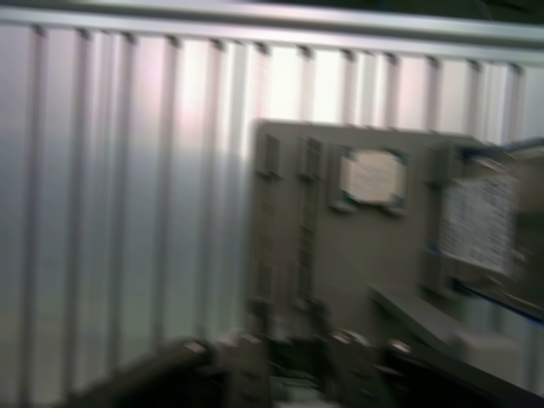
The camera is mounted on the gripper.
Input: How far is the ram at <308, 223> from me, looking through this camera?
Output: approx. 0.289 metres
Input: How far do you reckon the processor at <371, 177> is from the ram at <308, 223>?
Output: approx. 0.067 metres
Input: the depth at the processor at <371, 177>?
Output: approx. 0.287 metres
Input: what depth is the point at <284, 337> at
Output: approx. 0.273 metres
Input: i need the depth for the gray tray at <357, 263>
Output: approx. 0.301 metres
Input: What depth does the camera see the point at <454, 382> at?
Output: approx. 0.083 metres
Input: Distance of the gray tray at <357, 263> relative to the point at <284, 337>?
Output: approx. 0.091 metres
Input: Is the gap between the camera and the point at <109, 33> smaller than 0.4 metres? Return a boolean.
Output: true
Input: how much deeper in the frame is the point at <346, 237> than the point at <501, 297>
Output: approx. 0.086 metres
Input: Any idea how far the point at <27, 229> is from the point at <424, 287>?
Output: approx. 0.365 metres
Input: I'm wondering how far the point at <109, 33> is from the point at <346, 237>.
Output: approx. 0.283 metres
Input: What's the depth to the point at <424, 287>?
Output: approx. 0.304 metres
